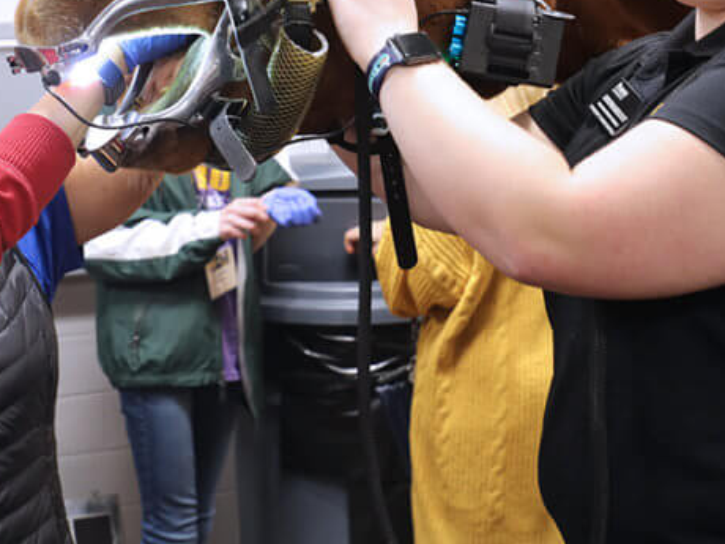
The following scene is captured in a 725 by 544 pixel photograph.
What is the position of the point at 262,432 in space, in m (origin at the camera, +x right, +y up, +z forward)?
(-0.27, -0.43, 3.33)

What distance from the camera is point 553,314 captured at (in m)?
1.20

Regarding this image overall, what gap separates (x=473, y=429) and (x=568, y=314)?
1139mm

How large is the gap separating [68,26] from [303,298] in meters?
2.00

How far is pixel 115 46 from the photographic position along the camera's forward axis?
1.17 m

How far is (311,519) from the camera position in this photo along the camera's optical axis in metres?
3.23

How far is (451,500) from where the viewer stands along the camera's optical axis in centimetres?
230

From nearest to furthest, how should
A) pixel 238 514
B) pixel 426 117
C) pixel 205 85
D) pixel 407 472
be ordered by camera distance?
pixel 426 117 < pixel 205 85 < pixel 407 472 < pixel 238 514

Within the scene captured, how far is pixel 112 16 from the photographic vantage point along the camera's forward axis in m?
1.13

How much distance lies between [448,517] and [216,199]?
3.70 feet

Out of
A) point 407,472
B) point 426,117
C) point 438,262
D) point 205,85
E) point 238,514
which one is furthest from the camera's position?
point 238,514

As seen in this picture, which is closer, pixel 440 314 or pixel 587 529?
pixel 587 529

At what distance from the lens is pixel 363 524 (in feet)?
10.3

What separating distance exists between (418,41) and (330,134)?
1.17ft

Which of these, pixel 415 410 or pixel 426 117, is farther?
pixel 415 410

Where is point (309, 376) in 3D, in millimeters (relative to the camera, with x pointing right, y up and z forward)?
(-136, -261, 3145)

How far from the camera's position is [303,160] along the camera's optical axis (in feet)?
10.7

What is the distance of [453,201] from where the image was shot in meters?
0.96

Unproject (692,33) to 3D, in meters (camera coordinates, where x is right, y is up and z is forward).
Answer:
(0.31, 0.22, 1.18)

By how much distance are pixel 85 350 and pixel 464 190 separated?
269 centimetres

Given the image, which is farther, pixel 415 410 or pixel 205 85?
pixel 415 410

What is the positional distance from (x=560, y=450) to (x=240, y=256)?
202 cm

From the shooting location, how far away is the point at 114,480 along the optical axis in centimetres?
355
